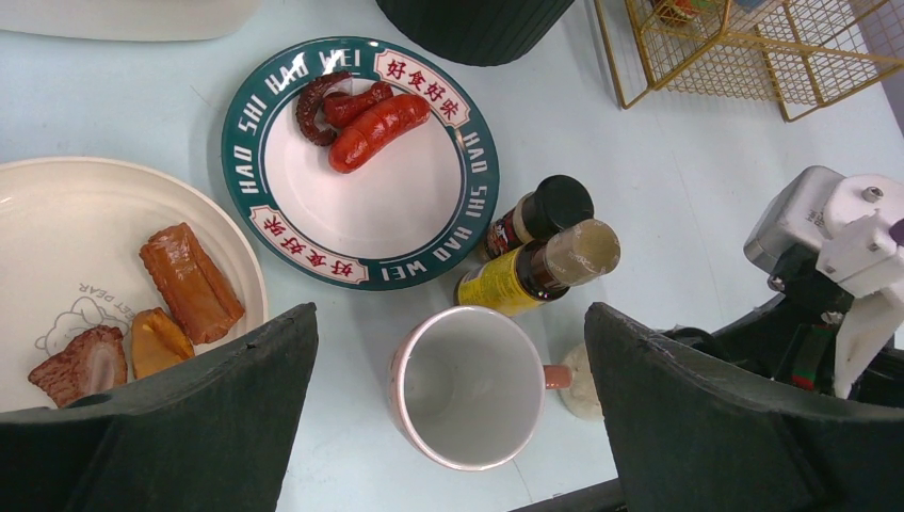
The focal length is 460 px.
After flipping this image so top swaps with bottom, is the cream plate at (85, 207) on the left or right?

Left

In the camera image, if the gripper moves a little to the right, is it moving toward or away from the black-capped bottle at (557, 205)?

Toward

